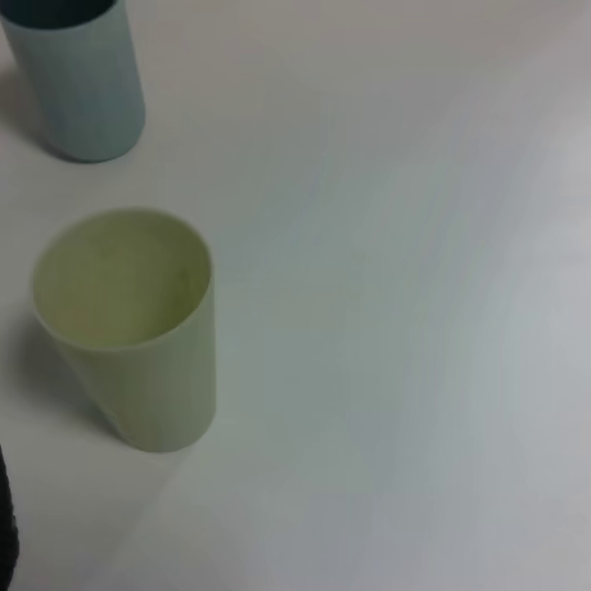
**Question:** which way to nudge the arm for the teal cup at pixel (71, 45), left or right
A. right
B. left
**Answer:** B

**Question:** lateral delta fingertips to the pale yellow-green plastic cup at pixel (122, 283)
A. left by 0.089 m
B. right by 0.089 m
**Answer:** A

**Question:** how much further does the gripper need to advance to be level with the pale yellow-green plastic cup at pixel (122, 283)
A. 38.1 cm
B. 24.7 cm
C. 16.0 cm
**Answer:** B

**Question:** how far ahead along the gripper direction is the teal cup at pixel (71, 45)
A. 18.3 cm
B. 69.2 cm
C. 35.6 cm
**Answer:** C

